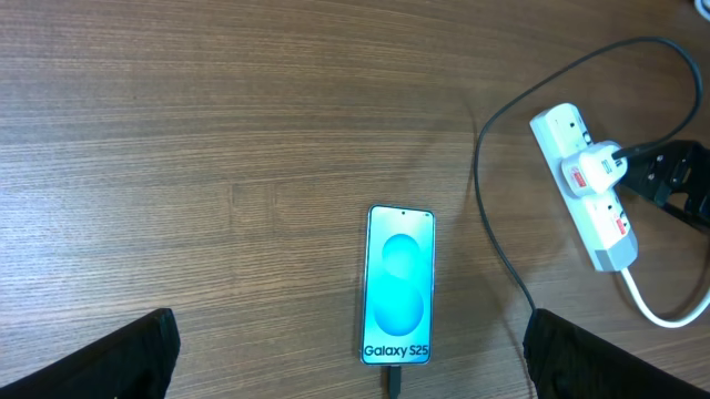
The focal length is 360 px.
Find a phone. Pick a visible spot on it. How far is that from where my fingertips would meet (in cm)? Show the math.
Where the fingertips would meet: pixel (352, 327), depth ≈ 9.5 cm
Phone: pixel (397, 306), depth ≈ 33.7 cm
Forward = object depth − fingertip depth = 33.7 − 9.5 = 24.2 cm
Right of the fingertips ≈ 4.0 cm
Down from the fingertips ≈ 6.5 cm
Straight-line distance = √(forward² + right² + down²) = √(24.2² + 4.0² + 6.5²) = 25.4 cm
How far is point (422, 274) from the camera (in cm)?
34.9
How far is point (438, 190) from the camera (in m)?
0.38
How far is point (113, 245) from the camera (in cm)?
27.7
